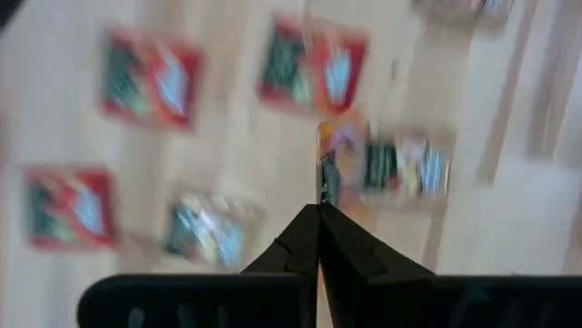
I need the actual distance from pixel 105,145 to pixel 254,109, not the on-screen one. Measure in mm. A rough figure will do.
They're about 125 mm apart.
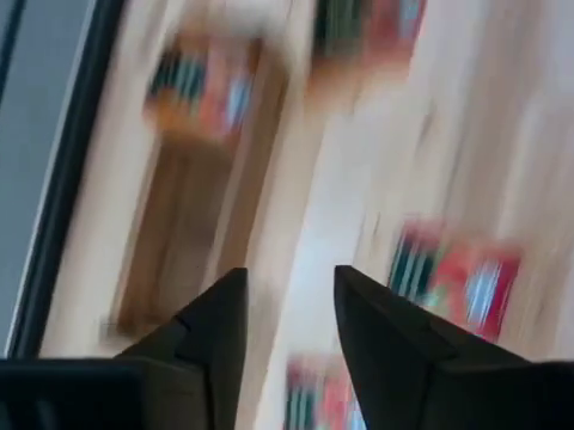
I need the actual distance from pixel 85,339 to pixel 348,87, not the on-screen one. Measure in mm. A rough figure will do.
They're about 323 mm apart.
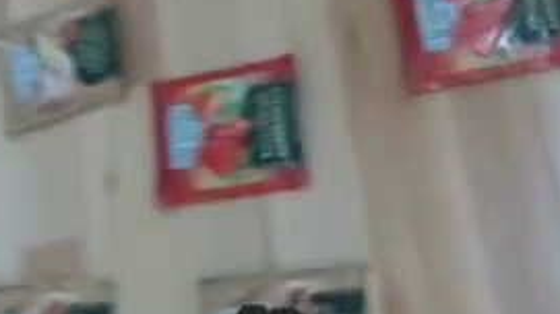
I need the actual distance from pixel 271,244 to pixel 127,135, not the on-screen one. Measure in mm. A rough figure will do.
They're about 97 mm apart.
